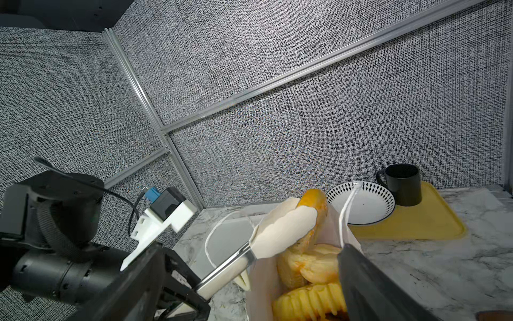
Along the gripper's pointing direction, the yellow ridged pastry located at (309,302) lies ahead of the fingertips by 8.4 cm.
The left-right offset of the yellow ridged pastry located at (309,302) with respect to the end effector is 8.6 cm right.
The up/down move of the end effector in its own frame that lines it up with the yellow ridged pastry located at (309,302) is 21.0 cm down.
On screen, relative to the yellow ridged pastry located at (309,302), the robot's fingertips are higher.
